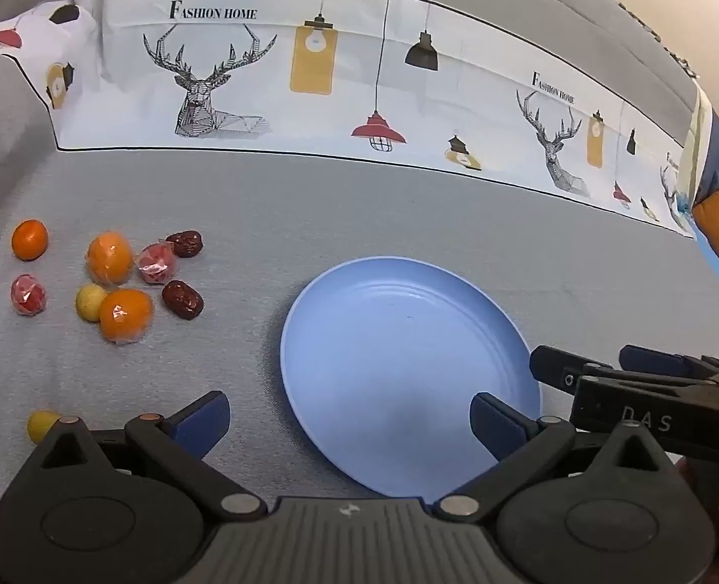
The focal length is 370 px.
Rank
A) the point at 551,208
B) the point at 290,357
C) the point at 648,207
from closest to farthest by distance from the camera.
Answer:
the point at 290,357
the point at 551,208
the point at 648,207

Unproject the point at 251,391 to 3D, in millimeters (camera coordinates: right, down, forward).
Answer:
(-71, 65, 231)

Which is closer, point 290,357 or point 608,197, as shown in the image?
point 290,357

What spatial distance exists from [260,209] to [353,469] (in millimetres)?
255

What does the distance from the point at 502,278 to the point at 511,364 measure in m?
0.12

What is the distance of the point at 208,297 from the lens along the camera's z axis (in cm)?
27.1

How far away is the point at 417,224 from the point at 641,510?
375 mm

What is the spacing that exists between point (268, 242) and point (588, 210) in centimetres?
59.7

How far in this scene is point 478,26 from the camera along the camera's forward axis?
0.49 m

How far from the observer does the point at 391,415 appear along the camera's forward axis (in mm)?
245

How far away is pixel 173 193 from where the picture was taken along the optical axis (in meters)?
0.33

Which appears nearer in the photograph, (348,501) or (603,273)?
(348,501)

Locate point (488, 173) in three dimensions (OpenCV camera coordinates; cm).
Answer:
(20.2, -18.7, 54.2)

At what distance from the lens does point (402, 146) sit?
1.666ft

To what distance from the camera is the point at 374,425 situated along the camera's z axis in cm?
23.6

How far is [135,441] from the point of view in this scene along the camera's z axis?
75mm

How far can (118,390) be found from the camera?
20.1 cm

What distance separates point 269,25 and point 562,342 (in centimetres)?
55.9

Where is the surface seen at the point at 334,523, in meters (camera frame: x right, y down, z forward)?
(-0.004, 0.039, 0.054)

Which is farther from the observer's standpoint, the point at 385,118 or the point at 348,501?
the point at 385,118

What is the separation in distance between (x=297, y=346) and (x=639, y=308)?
492mm

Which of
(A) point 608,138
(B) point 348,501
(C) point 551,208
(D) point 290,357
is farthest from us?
(A) point 608,138

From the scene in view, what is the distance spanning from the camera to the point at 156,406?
0.20m
